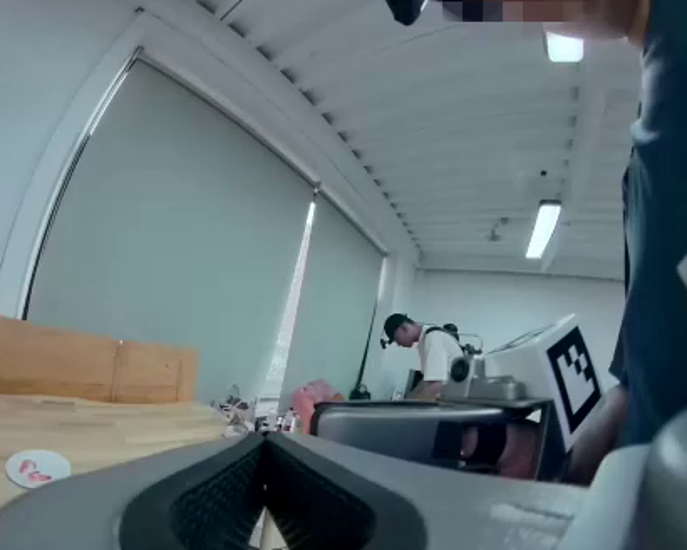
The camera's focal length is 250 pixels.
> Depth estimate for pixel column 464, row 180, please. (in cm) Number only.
279.4
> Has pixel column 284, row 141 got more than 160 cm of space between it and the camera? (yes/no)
yes
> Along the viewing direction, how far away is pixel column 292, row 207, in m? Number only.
2.242
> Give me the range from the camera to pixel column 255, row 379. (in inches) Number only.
69.3
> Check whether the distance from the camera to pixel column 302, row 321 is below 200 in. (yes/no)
yes
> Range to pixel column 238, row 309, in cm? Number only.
165.5
